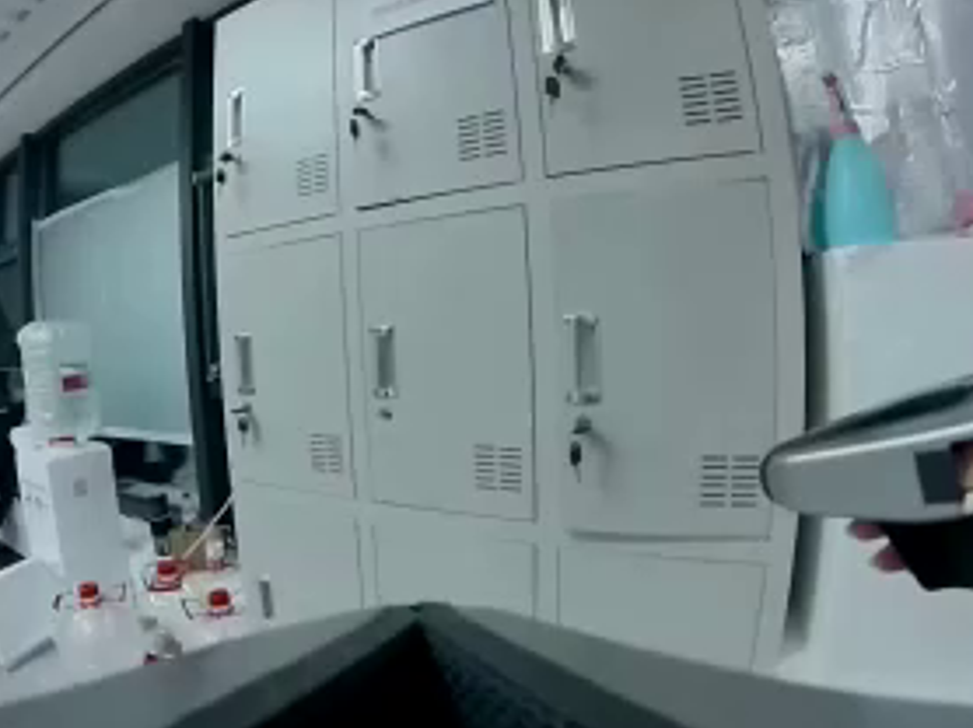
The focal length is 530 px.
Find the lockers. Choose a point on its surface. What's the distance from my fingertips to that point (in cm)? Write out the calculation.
Where the fingertips would meet: at (451, 598), depth ~ 11.0 cm
Lockers: at (481, 337), depth ~ 69.8 cm
Ahead = object depth - fingertip depth = 69.8 - 11.0 = 58.8 cm
Right of the fingertips ~ 8.0 cm
Down from the fingertips ~ -7.7 cm
Distance = sqrt(ahead**2 + right**2 + down**2) = sqrt(58.8**2 + 8.0**2 + (-7.7)**2) = 59.8 cm
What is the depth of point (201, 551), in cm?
178.8
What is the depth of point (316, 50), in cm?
80.0
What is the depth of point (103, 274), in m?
2.482
